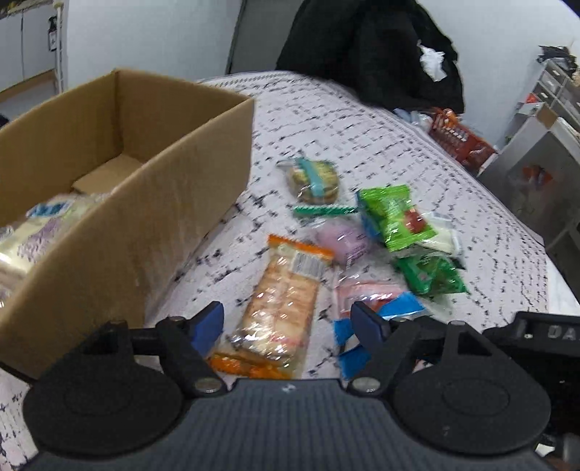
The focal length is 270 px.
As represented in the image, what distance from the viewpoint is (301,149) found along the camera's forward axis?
29.5 cm

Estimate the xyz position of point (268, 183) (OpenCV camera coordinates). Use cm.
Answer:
(-1.7, -5.4, 24.4)

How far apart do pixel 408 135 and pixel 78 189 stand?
483 millimetres

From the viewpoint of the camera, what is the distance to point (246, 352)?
12.5 cm

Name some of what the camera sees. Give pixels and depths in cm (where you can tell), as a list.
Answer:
- orange cracker pack (283, 290): 15.1 cm
- teal band (314, 179)
- red basket (460, 138): 41.5 cm
- cardboard box (196, 174): 12.5 cm
- patterned bedspread (326, 120): 36.0 cm
- pale bread pack (33, 236)

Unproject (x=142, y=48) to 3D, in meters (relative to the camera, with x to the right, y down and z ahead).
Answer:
(-0.649, -0.868, 0.842)

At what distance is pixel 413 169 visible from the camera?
339 millimetres

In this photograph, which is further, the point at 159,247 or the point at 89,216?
the point at 159,247

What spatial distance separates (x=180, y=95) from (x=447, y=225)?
0.850ft

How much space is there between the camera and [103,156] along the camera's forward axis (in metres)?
0.203

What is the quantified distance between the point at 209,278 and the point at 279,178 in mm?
126

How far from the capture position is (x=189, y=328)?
0.321 ft

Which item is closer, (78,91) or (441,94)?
(78,91)

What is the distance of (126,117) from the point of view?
194 mm

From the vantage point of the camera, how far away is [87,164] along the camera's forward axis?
18.7cm

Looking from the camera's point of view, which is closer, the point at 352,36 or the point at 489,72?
the point at 352,36

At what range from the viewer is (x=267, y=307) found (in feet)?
0.462

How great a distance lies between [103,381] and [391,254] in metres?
0.216
